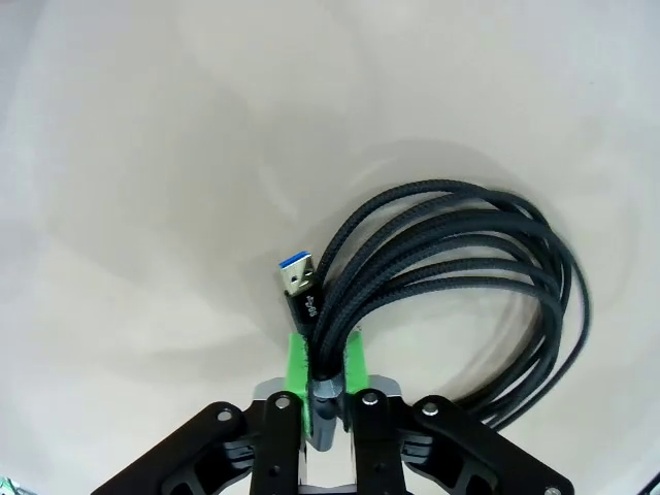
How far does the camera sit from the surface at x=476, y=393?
182 mm
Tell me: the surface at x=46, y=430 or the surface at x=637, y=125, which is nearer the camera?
the surface at x=637, y=125
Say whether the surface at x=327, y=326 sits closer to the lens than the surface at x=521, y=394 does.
yes
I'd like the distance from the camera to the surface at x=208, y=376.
163 mm
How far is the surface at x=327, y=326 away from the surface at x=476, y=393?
102 mm
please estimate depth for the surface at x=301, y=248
142 mm
